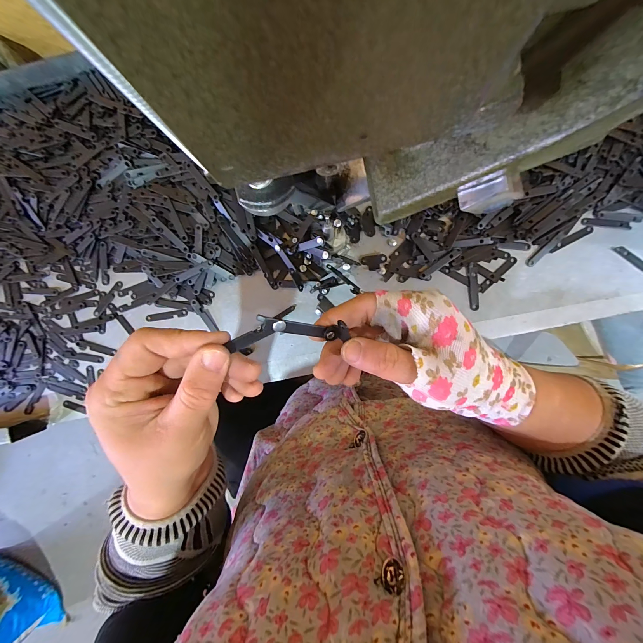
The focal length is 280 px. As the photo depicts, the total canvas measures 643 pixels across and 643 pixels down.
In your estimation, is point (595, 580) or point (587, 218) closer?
point (595, 580)

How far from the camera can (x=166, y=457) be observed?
15.4cm

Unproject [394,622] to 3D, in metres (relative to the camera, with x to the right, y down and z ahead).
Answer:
(0.038, 0.159, 0.146)

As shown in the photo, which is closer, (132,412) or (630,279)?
(132,412)

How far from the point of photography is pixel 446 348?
0.17 meters

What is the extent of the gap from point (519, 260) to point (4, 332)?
24.77 inches

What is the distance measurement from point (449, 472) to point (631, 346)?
66.8 cm

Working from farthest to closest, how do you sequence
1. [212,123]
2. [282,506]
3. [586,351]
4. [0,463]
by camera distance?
[0,463]
[586,351]
[282,506]
[212,123]

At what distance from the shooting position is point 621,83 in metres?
0.08

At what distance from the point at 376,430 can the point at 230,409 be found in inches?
11.86

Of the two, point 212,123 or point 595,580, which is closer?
point 212,123

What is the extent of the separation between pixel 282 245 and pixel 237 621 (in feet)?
0.99

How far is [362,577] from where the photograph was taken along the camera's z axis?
16.5 cm

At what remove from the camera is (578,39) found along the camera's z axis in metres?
0.09

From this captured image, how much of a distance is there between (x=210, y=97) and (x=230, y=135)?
0.45 inches

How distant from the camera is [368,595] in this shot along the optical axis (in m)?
0.16

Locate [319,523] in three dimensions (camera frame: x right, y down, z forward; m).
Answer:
(-0.001, 0.144, 0.197)

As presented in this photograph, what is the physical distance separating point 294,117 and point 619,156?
0.42 metres

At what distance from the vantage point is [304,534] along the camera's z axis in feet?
0.63

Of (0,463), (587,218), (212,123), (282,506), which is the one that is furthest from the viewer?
(0,463)

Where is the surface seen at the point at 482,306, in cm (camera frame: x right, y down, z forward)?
(18.5, -1.7, 31.9)

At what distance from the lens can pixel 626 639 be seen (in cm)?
11.4

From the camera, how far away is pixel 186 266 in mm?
321
